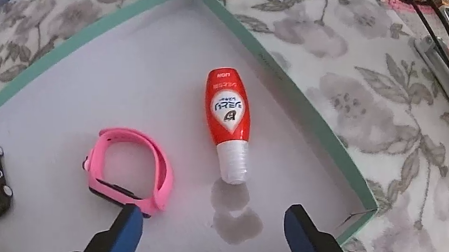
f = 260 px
Let me know the length of the white cap.

1.0 inches

I'm curious how wide the white cap is.

0.6 inches

What distance separates the pink wristband at (93, 164) from the camera?

6.1 inches

